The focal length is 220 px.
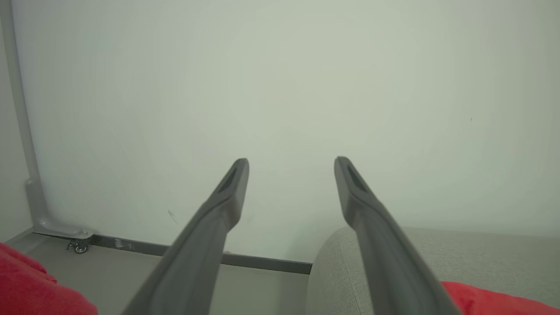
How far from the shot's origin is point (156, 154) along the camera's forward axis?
0.703 meters

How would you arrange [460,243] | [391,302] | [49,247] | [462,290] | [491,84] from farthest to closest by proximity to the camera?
[49,247]
[491,84]
[460,243]
[462,290]
[391,302]

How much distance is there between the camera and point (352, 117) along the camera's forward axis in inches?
24.22

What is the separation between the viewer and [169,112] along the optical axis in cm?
65.7

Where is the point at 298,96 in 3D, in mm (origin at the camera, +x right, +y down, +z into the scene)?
(52, -219, 611)

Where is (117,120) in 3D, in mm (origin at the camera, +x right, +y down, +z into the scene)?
(-517, -169, 677)

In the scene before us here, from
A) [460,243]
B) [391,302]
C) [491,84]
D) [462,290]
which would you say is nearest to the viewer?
[391,302]

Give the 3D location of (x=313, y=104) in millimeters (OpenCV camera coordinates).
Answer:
(94, -199, 614)

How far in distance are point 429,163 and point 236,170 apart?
2.351 ft

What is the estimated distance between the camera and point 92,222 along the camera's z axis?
0.804 metres

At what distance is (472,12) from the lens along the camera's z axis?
503mm

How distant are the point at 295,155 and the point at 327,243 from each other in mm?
279

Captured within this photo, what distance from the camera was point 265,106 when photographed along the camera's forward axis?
2.062ft

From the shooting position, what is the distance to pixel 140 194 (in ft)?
2.480

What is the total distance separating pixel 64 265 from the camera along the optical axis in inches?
28.20

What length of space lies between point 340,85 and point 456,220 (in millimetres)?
587

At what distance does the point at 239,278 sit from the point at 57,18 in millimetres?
1000

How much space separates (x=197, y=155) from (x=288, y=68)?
1.263 feet

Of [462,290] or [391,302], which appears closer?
[391,302]

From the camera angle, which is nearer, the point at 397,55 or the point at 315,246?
the point at 397,55

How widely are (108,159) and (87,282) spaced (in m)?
0.409

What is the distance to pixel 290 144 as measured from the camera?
0.660m
